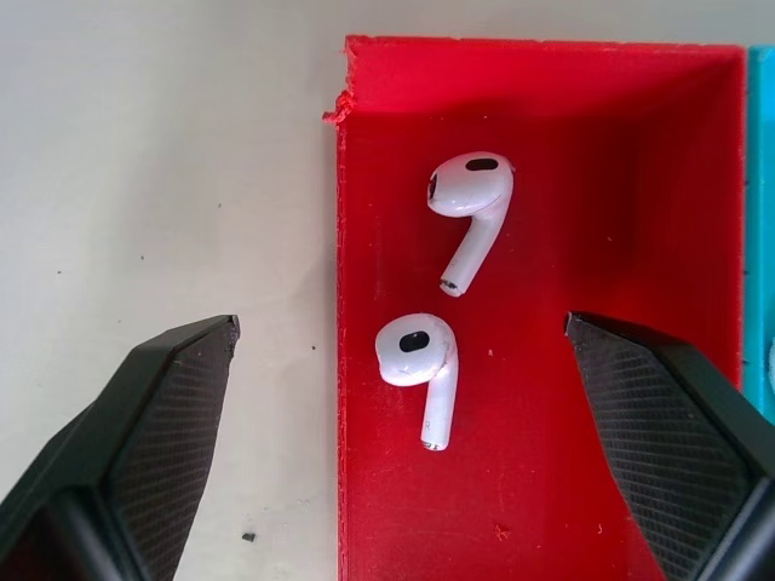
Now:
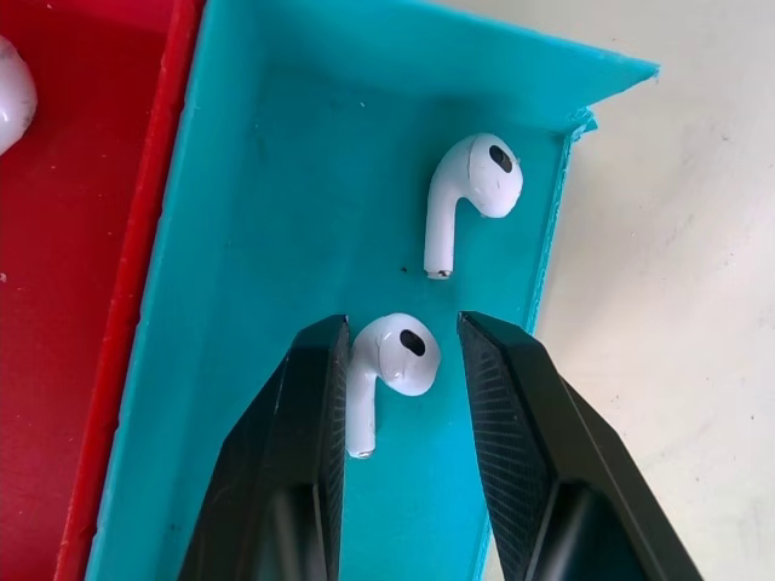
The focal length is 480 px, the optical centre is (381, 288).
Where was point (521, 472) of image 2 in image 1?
on the gripper
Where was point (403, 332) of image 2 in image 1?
moved
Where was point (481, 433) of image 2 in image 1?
on the gripper
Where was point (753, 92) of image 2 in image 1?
out of view
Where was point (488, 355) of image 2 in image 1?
on the gripper
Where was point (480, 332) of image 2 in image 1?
on the gripper
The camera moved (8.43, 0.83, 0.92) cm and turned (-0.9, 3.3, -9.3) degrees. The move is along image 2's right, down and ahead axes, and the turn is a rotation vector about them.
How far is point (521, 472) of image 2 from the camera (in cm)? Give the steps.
Same point in image 1: it moves with the camera, so can't triangulate
Estimated depth ≈ 6.6 cm
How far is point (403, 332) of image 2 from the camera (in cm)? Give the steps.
Same point in image 1: it moved, so can't triangulate
Estimated depth ≈ 9.8 cm
